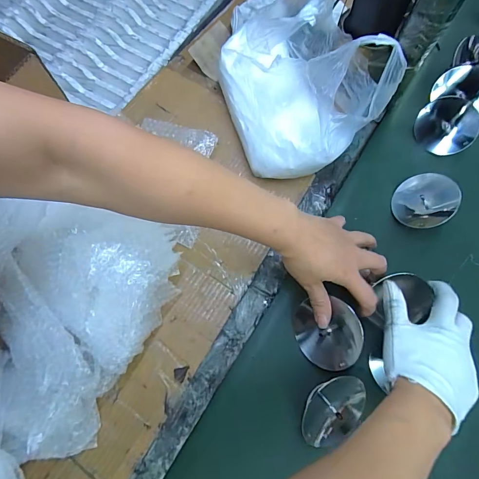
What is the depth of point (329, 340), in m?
0.386
